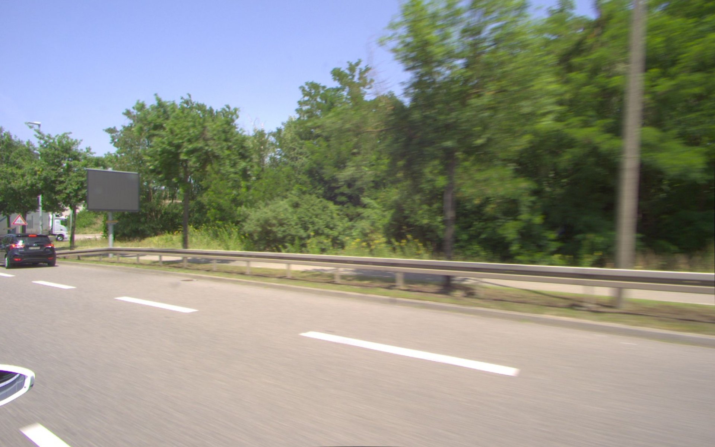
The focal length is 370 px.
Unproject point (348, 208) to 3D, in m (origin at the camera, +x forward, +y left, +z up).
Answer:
(20.93, 0.57, 1.24)

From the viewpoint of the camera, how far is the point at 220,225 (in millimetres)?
29348

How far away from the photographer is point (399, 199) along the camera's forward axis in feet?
53.9

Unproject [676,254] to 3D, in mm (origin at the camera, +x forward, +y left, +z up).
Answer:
(11917, -10378, -770)

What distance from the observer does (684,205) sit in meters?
12.1

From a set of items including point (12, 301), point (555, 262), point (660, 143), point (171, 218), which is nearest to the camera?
point (12, 301)

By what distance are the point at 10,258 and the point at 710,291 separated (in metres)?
23.6

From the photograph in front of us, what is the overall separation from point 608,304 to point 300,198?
53.7 ft

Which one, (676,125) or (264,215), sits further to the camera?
(264,215)

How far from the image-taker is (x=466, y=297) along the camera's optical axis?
25.8ft

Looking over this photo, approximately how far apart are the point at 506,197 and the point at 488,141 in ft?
16.7

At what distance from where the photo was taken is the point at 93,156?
22.6 metres

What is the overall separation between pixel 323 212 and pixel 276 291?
10.2 metres

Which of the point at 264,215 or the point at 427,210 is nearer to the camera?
the point at 427,210

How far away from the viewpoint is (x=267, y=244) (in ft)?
68.0

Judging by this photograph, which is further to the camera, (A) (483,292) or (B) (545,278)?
(A) (483,292)

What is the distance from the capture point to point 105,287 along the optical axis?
34.3 feet

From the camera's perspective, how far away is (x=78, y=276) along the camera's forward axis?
13.2 meters

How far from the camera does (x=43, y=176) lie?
799 inches

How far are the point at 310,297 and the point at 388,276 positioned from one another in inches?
130

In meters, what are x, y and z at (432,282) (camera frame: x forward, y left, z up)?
(10.01, -2.05, -1.37)

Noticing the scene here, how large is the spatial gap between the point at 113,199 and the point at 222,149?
9.64 meters

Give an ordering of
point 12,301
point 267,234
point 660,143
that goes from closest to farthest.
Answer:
point 12,301 < point 660,143 < point 267,234
